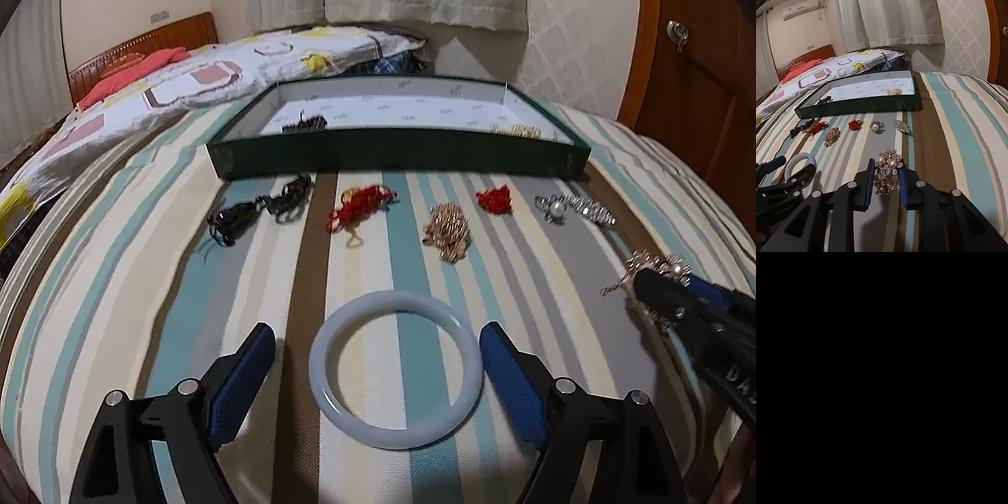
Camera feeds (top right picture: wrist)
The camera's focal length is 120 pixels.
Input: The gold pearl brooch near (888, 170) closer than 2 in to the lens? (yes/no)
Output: no
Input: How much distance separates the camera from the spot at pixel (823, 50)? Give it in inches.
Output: The spot at pixel (823, 50) sits about 81.7 in away.
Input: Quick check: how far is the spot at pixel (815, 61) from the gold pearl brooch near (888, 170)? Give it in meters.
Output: Roughly 2.481 m in a straight line.
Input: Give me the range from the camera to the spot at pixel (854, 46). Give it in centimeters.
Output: It's about 126.5 cm away.
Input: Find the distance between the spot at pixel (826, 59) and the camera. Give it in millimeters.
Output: The depth is 2113 mm.
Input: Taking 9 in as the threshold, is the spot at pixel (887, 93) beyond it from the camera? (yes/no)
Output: yes
